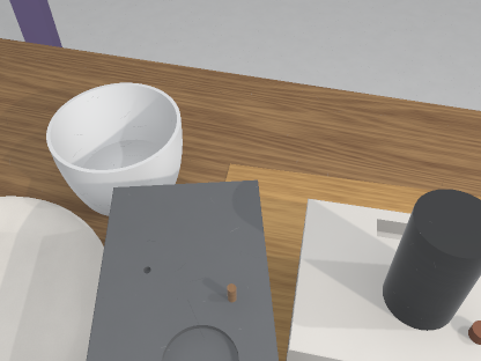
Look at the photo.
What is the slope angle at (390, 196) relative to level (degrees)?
0°

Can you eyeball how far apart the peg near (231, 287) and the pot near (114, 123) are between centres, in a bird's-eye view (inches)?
6.8 inches

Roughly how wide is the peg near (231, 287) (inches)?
0.2 inches

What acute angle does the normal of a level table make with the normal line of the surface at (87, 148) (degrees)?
76°

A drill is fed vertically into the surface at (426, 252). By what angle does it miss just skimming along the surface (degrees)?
0°

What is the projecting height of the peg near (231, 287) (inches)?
0.4 inches

